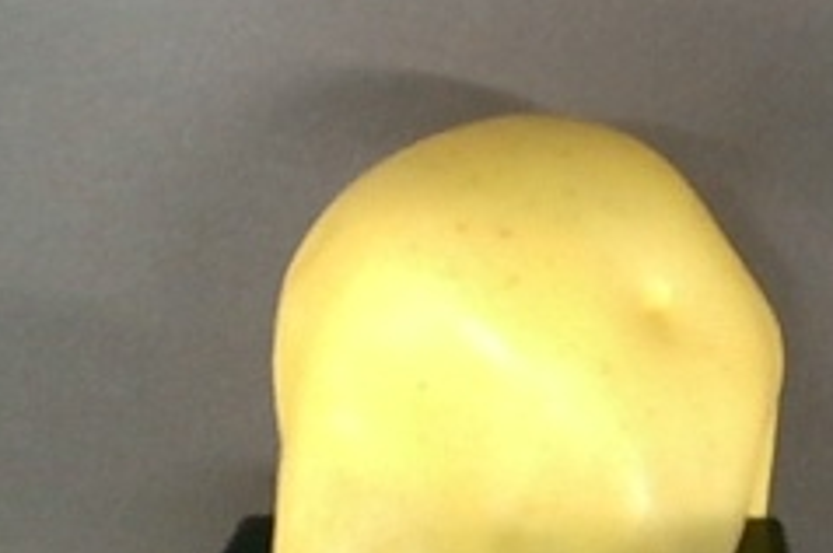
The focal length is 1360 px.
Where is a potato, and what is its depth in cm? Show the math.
Pixel: (526, 348)
Opposite edges: (274, 539), (736, 539)
Size in the image = 736 − 274 = 462 px
Real size ≈ 4.8 cm
Distance from the camera = focal length × real size ÷ size in the image = 1360 × 4.8 ÷ 462 = 14.1 cm
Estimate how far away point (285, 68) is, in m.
0.173
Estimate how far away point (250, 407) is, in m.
0.183
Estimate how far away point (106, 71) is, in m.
0.174
